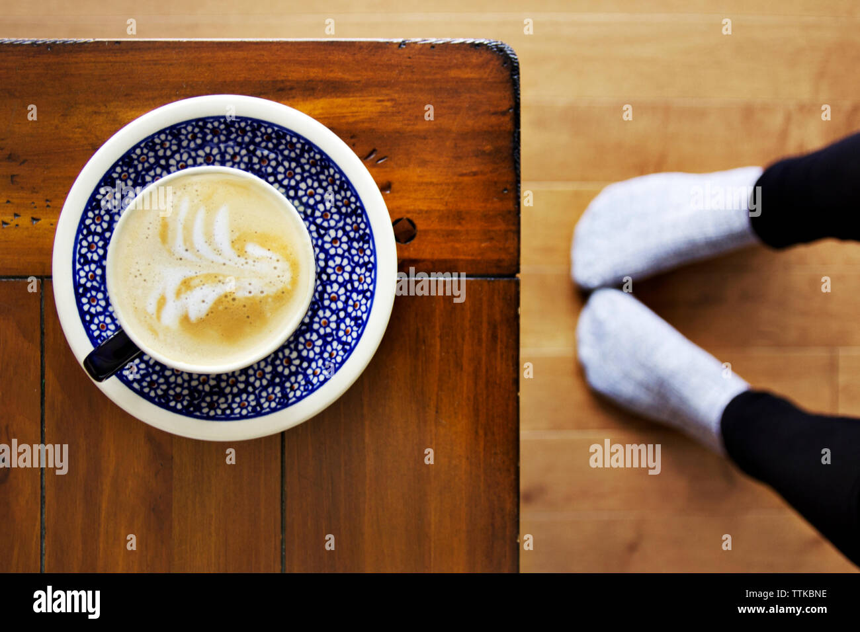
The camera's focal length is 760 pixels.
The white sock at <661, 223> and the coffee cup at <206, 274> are 12.9 inches apart.
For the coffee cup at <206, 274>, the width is 3.8 inches.
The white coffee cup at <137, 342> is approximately 3.6 inches in width.
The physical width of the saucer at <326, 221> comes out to 6.6 inches.
